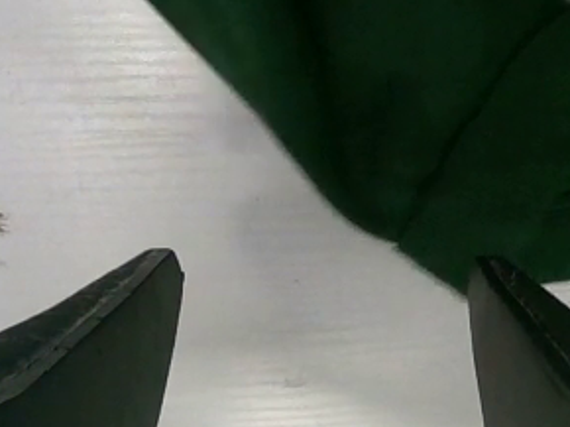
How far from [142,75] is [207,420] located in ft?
0.342

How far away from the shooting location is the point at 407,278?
186 mm

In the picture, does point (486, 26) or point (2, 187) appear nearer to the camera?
point (486, 26)

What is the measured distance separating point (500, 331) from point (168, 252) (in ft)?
0.210

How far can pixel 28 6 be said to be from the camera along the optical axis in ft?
0.512

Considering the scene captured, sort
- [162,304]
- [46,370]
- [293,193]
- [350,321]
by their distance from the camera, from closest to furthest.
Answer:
[46,370], [162,304], [293,193], [350,321]

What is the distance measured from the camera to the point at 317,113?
0.158 m

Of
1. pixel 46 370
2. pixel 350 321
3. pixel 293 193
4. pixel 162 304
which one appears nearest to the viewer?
pixel 46 370

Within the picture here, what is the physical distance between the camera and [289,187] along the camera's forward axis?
0.174 meters

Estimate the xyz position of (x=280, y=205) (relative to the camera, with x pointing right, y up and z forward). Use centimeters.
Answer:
(-0.1, 0.2, 17.7)

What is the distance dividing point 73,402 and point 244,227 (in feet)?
0.285

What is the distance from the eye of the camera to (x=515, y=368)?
0.105 metres

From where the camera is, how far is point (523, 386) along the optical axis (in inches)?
4.00

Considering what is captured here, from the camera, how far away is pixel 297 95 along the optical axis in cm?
15.6

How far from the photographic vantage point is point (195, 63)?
16.0 cm

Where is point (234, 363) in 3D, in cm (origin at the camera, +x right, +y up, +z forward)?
(-1.3, -3.9, 20.7)

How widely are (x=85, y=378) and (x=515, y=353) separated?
5.8 centimetres

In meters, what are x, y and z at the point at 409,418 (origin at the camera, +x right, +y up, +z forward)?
(0.035, -0.057, 0.213)

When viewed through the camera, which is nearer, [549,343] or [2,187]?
[549,343]

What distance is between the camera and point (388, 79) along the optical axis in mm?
153

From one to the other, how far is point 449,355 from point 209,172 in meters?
0.079

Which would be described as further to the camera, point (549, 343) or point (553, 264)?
point (553, 264)
